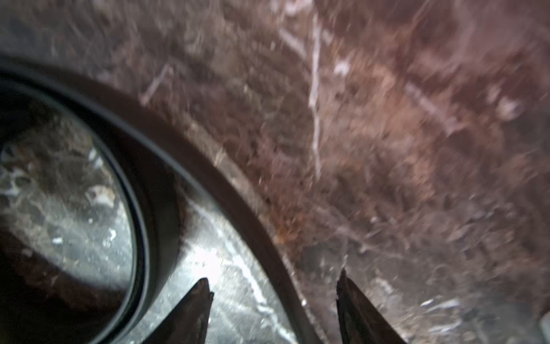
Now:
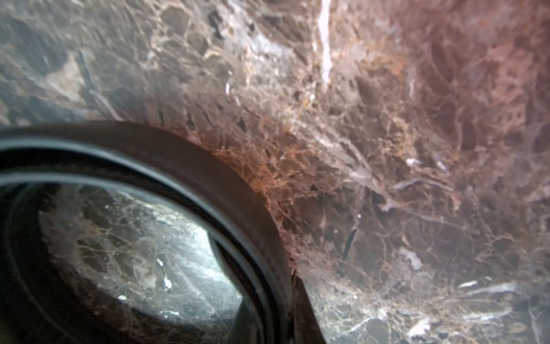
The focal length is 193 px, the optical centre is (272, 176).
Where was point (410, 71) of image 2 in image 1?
[366, 168]
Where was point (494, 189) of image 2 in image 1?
[427, 234]
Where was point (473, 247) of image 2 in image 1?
[424, 274]
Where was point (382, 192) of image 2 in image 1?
[359, 239]
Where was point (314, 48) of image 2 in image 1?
[310, 158]
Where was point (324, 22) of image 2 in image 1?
[315, 145]
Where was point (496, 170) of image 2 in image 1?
[426, 222]
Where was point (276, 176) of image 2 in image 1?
[290, 232]
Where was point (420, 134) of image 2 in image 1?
[377, 202]
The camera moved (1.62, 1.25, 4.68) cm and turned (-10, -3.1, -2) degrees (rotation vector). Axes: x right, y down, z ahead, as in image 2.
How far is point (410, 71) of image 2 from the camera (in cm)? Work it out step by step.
Match in image 1: (366, 168)
Lens distortion: small, but non-square pixels can throw off triangulation
Depth by eye: about 7.0 cm
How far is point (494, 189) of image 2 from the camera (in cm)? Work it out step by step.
Match in image 1: (427, 234)
Lens distortion: small
With the camera's turn undone = (427, 234) rotated by (10, 3.1, 2) degrees = (437, 206)
Parallax in x = 437 - 494 = -57 px
Pixels from centre = 437 - 272 = 165 px
Depth = (focal length * move right - pixels from centre * move ahead) / parallax = (193 * 1.62 - 165 * 4.68) / (-57) = (312.66 - 772.2) / (-57) = -459.54 / (-57) = 8.1 cm
